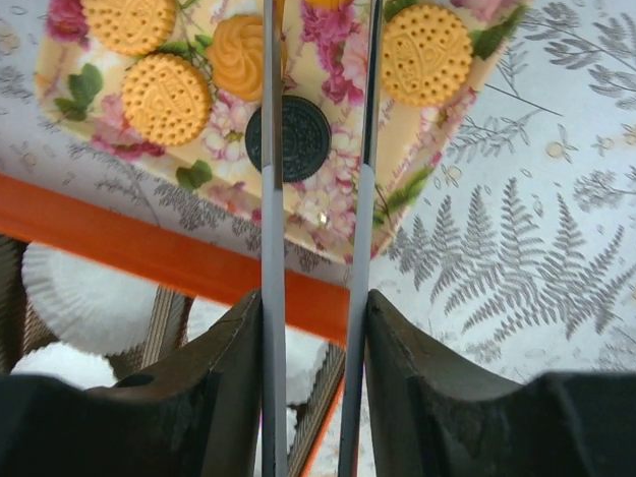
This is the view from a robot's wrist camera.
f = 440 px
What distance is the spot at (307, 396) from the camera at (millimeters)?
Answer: Roughly 278 millimeters from the viewpoint.
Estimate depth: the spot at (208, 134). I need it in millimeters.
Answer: Roughly 250 millimeters.
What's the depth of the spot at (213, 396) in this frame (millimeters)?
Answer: The depth is 71 millimeters.
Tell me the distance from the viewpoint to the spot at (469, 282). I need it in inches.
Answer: The spot at (469, 282) sits about 10.7 inches away.
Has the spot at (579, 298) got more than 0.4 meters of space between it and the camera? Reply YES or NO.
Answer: NO
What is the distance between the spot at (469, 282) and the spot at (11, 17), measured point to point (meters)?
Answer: About 0.303 meters.
